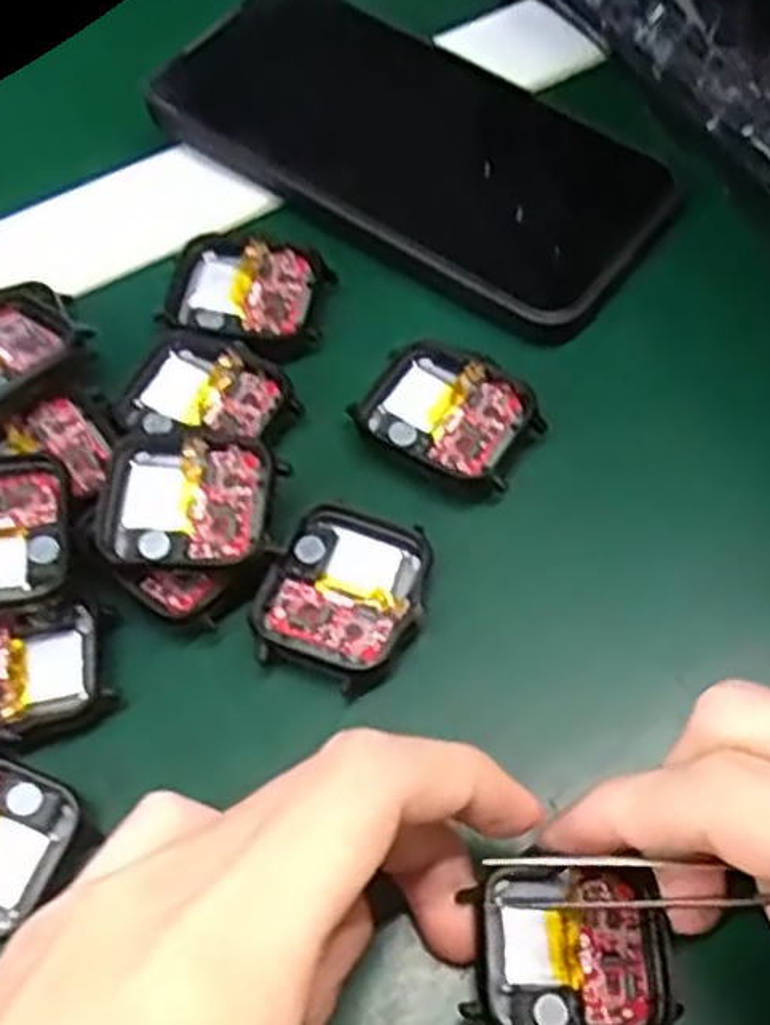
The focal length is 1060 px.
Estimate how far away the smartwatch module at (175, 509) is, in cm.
27.2
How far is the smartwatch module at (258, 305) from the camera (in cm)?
31.2
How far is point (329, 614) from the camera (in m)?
0.263
